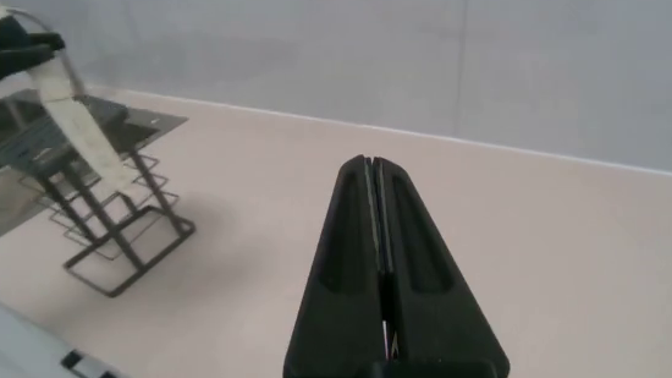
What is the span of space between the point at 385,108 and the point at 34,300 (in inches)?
25.73

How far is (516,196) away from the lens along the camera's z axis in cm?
66.0

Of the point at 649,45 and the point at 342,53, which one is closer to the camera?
the point at 649,45

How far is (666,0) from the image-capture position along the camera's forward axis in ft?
1.671

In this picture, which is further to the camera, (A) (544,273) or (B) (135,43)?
(B) (135,43)

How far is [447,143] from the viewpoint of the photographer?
2.565 feet

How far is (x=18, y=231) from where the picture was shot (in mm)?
698

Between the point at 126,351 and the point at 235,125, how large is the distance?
1.890 feet

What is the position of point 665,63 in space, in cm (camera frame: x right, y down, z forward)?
(46.6, -17.8, 54.7)

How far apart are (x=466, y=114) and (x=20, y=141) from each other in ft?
2.208

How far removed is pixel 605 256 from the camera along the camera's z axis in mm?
558

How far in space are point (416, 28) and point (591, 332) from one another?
1.703ft

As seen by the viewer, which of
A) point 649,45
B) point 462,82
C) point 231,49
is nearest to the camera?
point 649,45

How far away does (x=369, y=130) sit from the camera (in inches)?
33.32

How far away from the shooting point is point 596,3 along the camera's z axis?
543 mm

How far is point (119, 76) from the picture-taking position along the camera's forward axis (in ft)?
3.645

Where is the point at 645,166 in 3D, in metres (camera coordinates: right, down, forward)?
(0.506, -0.036, 0.636)

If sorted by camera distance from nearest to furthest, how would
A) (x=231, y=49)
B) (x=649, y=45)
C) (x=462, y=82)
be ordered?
(x=649, y=45) < (x=462, y=82) < (x=231, y=49)

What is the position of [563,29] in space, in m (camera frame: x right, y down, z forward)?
(0.340, -0.237, 0.579)

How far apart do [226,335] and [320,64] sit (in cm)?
53.8

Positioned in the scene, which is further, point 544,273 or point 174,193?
point 174,193

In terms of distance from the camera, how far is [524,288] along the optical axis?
531 millimetres

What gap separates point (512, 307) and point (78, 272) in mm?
624
